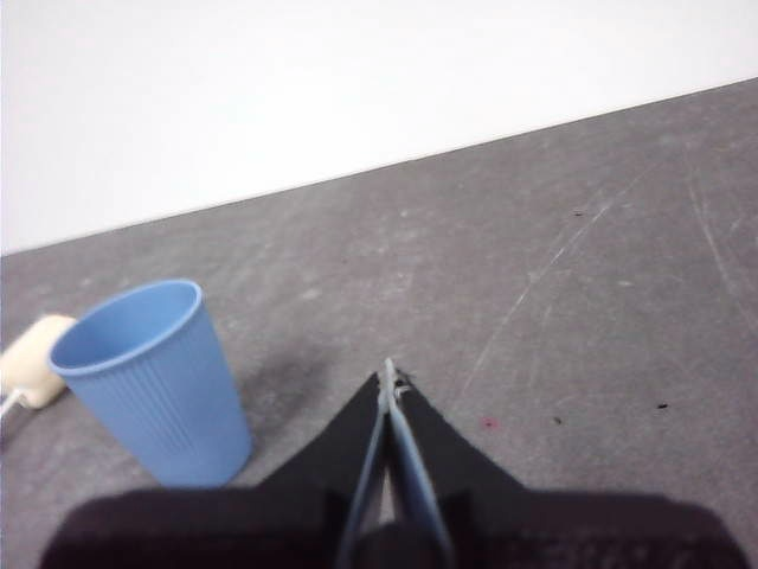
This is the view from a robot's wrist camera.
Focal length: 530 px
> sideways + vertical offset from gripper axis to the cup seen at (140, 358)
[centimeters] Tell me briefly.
Go 11.7 cm to the left and 5.3 cm down.
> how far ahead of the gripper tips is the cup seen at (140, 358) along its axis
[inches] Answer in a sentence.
The fingertips would draw even with the cup seen at (140, 358) after a forward move of 4.3 in.
